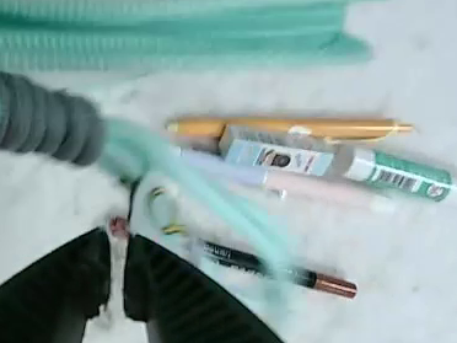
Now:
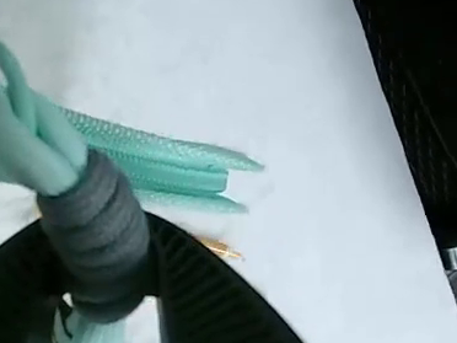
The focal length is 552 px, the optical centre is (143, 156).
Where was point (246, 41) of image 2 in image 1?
out of view
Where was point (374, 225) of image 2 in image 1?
out of view
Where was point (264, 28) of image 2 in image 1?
out of view
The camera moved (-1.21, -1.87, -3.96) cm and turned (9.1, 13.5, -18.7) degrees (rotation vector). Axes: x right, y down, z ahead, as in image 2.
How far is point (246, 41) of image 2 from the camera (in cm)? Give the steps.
In image 1: out of view, so can't triangulate
Depth ≈ 44.6 cm
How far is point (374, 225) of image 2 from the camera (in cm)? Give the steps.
In image 1: out of view, so can't triangulate
Depth ≈ 47.3 cm
